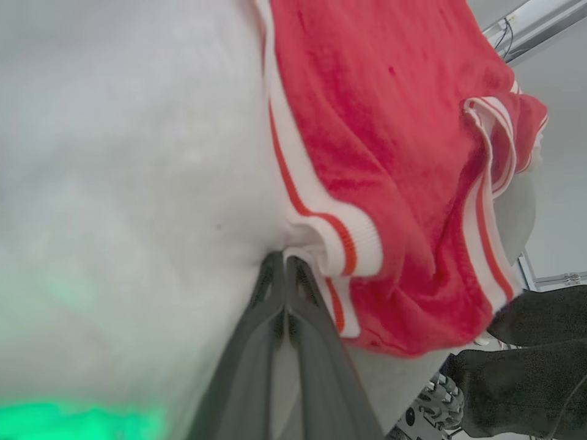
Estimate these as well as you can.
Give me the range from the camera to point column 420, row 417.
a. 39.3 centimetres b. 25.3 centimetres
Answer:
a
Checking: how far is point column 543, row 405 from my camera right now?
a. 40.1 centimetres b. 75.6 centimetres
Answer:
a
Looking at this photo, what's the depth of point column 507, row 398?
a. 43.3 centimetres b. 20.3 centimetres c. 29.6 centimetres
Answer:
a
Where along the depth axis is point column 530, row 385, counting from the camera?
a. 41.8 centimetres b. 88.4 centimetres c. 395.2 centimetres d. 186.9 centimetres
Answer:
a
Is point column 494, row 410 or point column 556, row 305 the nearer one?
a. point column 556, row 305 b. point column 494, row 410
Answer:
b
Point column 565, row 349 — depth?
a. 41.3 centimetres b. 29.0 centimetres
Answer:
a
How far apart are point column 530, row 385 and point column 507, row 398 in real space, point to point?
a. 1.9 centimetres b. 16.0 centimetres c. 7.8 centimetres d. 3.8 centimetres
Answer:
d
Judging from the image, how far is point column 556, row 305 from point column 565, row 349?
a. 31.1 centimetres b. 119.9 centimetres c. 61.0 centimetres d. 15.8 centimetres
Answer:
d
